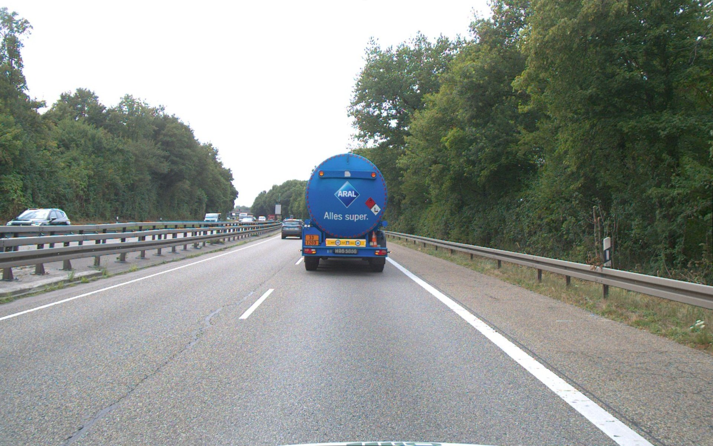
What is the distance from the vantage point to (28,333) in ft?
25.9

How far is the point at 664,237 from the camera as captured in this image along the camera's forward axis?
18152mm

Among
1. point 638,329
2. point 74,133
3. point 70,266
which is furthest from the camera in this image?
point 74,133

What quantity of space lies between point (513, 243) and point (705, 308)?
62.3 feet

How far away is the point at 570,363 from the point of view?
652 cm

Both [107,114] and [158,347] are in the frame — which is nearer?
[158,347]

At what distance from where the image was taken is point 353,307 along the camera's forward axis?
1081 cm

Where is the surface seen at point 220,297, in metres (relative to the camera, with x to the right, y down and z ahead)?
(-2.85, 1.48, 12.02)

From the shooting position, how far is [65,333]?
7739mm

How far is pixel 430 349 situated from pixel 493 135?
22.1 metres

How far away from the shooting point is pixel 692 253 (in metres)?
16.8

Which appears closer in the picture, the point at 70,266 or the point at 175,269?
the point at 70,266

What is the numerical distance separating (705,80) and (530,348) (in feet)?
51.8

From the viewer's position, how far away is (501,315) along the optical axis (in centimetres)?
996

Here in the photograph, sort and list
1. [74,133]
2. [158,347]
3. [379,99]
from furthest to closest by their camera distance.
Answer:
[74,133], [379,99], [158,347]

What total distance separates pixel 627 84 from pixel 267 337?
12.7 meters

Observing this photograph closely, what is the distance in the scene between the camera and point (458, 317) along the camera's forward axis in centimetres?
975

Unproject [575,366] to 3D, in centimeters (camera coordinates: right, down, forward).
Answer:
(226, 148, 635)

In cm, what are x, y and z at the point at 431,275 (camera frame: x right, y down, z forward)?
(209, 163, 1815)

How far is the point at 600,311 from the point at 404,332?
433 cm

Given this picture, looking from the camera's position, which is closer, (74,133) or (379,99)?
(379,99)

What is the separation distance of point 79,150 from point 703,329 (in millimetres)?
64627

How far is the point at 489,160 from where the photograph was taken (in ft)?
92.6
